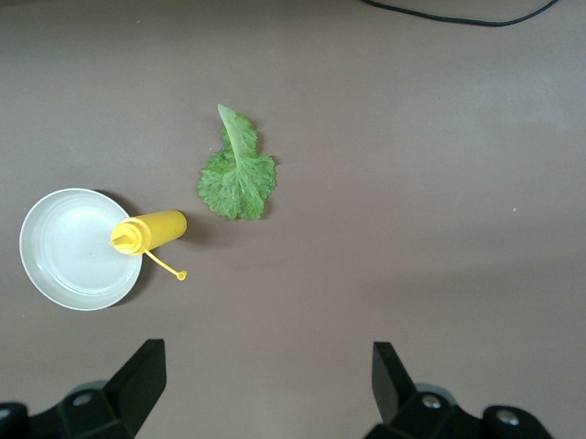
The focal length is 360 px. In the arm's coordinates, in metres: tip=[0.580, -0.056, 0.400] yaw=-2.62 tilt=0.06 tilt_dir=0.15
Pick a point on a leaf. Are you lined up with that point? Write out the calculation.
Leaf: at (236, 182)
Going straight down, the gripper lands at: (299, 234)
Offset right in the image: about -0.094 m
Offset up in the image: about 0.083 m
Image right, in the arm's axes = (cos(yaw), sin(yaw)) = (cos(-2.62), sin(-2.62)) = (-0.867, -0.498)
Image up, in the arm's axes = (-sin(yaw), cos(yaw)) = (0.498, -0.867)
Move = offset right * image right + offset up * image up = -0.094 * (-0.867, -0.498) + 0.083 * (0.498, -0.867) = (0.123, -0.025) m
New position = tip + move = (0.580, -0.056) + (0.123, -0.025) = (0.703, -0.081) m
Length of the move = sqrt(0.123^2 + (-0.025)^2) = 0.126 m
Lined up (within 0.02 m)? 0.126 >= 0.02, so no
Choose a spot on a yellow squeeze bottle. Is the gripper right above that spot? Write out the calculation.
Yellow squeeze bottle: at (137, 235)
Going straight down, the gripper lands at: (299, 234)
Offset right in the image: about -0.186 m
Offset up in the image: about 0.021 m
Image right, in the arm's axes = (cos(yaw), sin(yaw)) = (cos(-2.62), sin(-2.62)) = (-0.867, -0.498)
Image up, in the arm's axes = (-sin(yaw), cos(yaw)) = (0.498, -0.867)
Move = offset right * image right + offset up * image up = -0.186 * (-0.867, -0.498) + 0.021 * (0.498, -0.867) = (0.172, 0.074) m
New position = tip + move = (0.580, -0.056) + (0.172, 0.074) = (0.752, 0.018) m
Length of the move = sqrt(0.172^2 + 0.074^2) = 0.187 m
Lined up (within 0.02 m)? 0.187 >= 0.02, so no
